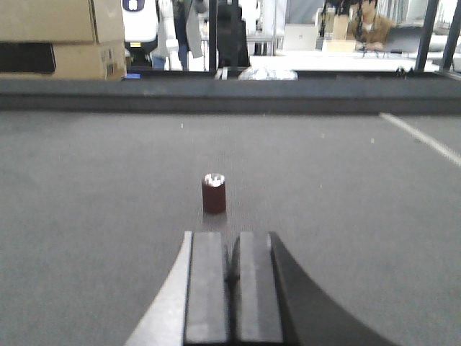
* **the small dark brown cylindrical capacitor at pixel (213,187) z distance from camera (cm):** 42
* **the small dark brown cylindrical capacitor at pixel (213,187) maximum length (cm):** 5
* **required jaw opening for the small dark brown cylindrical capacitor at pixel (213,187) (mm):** 27
